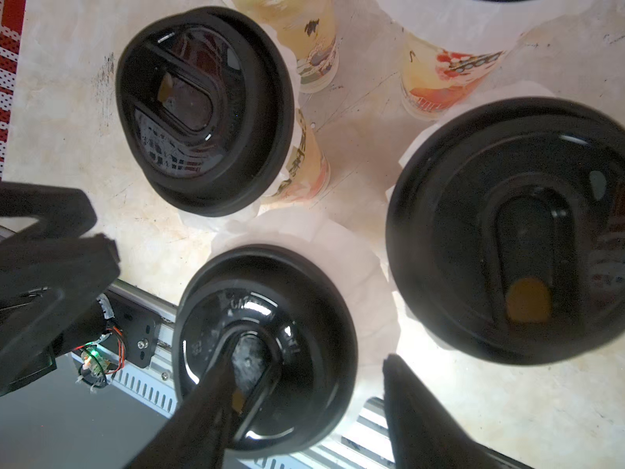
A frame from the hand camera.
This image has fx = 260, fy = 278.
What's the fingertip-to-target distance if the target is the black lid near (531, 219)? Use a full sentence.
The black lid near (531, 219) lies roughly 9.3 centimeters from the fingertips.
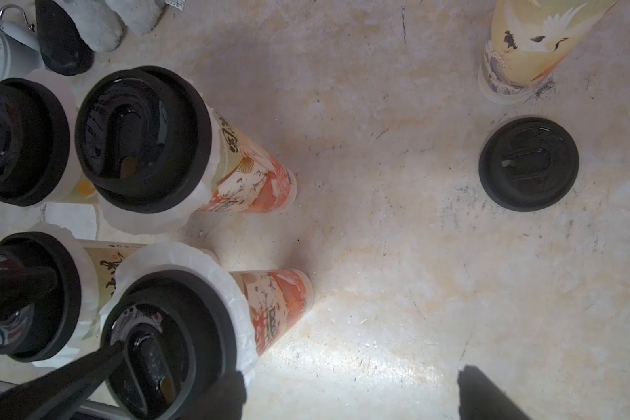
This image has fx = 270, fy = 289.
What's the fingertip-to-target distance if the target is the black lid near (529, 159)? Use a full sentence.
The black lid near (529, 159) lies roughly 27.9 centimeters from the fingertips.
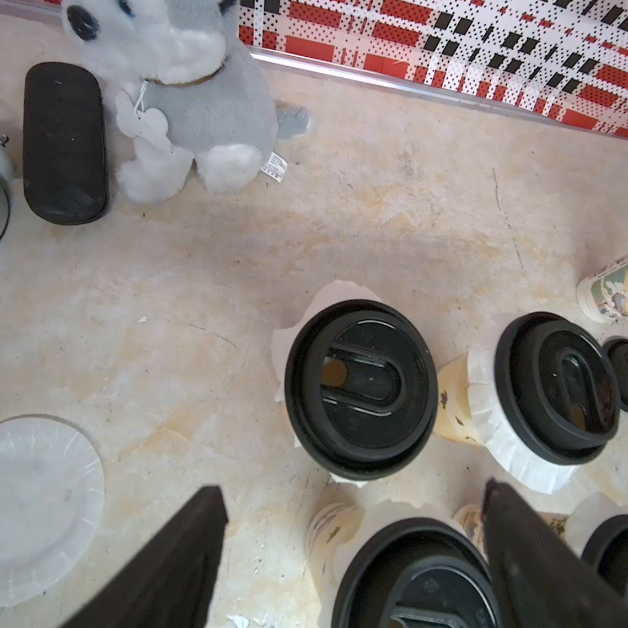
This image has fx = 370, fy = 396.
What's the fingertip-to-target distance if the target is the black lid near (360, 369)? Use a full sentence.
The black lid near (360, 369) lies roughly 10.1 centimeters from the fingertips.
